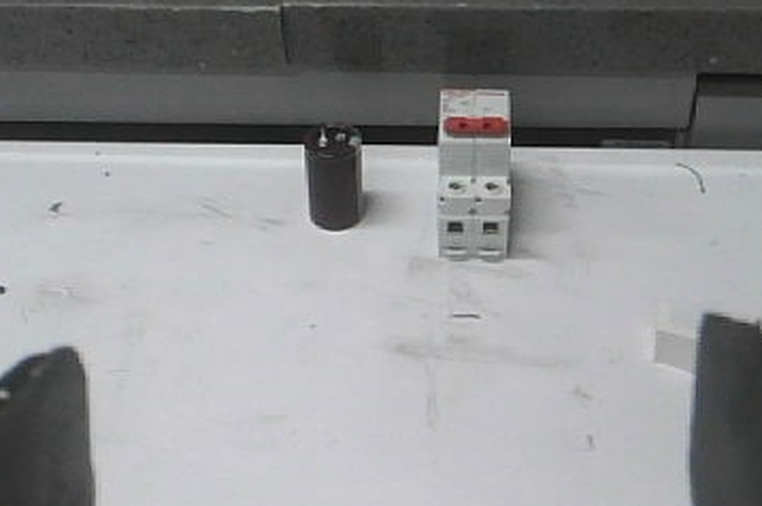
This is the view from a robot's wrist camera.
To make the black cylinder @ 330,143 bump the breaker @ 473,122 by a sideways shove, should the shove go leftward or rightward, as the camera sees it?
Rightward
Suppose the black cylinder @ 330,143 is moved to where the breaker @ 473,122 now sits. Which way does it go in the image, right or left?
Right
